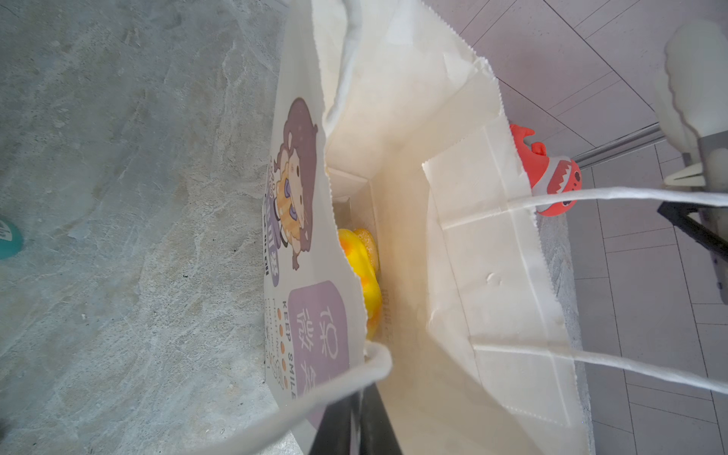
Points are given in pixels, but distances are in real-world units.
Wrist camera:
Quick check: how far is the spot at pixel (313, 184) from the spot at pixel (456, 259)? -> Roughly 0.156 m
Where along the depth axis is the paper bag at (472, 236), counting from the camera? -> Roughly 0.200 m
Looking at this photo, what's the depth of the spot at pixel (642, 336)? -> Roughly 0.618 m
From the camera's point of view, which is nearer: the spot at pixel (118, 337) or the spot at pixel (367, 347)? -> The spot at pixel (367, 347)
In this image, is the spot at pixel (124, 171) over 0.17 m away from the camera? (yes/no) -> Yes
